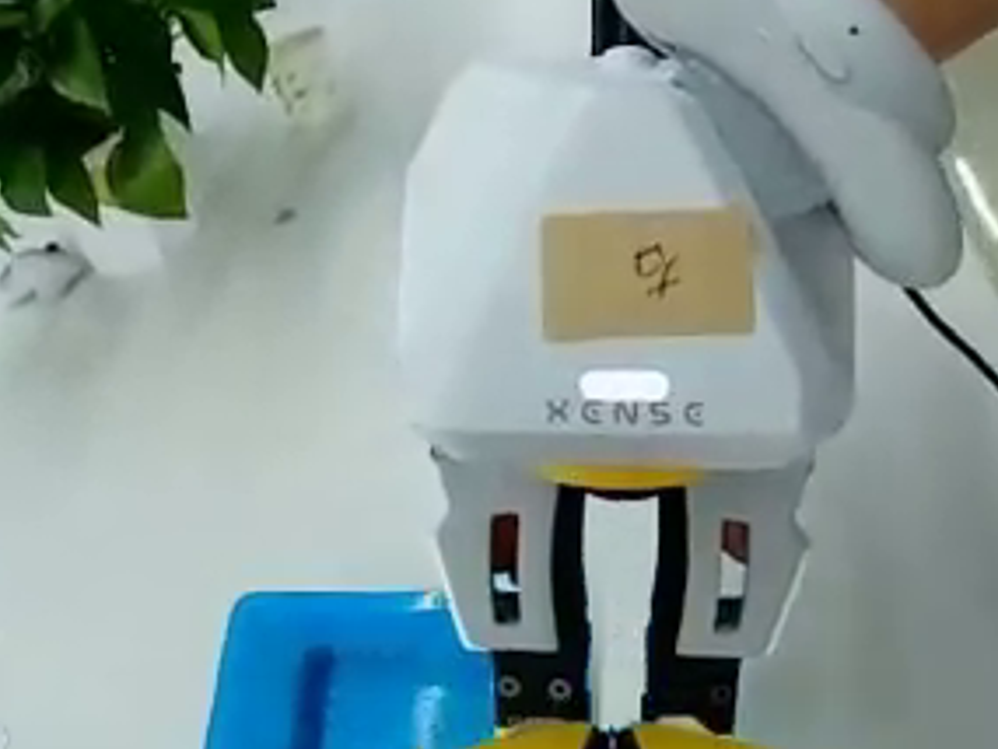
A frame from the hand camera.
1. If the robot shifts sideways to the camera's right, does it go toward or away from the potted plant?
away from
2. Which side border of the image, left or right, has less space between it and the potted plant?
left
